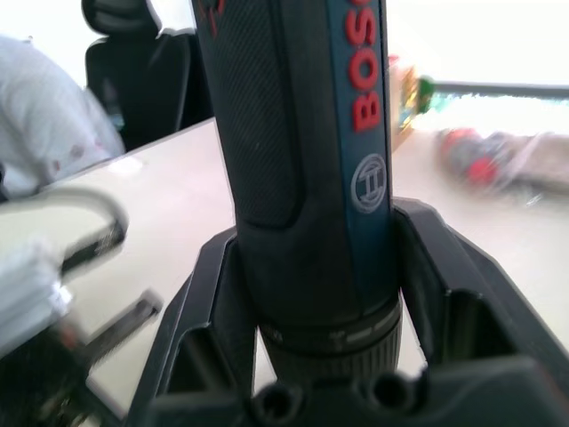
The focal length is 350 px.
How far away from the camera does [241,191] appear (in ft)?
0.225

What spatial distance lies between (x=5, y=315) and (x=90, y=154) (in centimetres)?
72.9

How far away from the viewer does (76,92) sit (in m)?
0.847

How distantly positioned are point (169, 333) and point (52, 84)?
3.199 feet

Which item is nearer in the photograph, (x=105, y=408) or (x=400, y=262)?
(x=400, y=262)

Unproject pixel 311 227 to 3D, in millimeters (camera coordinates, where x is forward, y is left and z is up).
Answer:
(65, -5, -3)

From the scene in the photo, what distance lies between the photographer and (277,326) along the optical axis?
78mm

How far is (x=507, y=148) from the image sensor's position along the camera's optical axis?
15.42 inches

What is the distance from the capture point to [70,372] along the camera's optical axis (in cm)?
14.6

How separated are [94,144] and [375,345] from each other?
0.839 metres

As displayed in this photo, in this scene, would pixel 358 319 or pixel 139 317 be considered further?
pixel 139 317

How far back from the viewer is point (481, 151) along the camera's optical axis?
15.72 inches

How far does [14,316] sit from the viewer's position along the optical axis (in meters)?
0.110

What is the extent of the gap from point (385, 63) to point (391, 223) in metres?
0.032

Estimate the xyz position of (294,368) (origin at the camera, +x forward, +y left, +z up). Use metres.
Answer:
(0.081, -0.002, -0.037)

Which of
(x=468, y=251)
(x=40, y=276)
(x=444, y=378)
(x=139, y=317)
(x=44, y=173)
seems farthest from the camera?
(x=44, y=173)

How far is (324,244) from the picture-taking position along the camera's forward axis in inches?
2.60

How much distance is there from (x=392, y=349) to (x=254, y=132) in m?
0.061

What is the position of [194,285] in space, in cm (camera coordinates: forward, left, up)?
(6.8, 1.8, -1.5)

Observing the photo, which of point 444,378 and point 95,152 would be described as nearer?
point 444,378

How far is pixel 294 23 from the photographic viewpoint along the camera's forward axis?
54 millimetres

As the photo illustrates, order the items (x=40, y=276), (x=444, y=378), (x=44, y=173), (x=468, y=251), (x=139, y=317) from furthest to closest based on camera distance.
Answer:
1. (x=44, y=173)
2. (x=139, y=317)
3. (x=40, y=276)
4. (x=468, y=251)
5. (x=444, y=378)

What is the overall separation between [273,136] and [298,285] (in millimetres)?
30
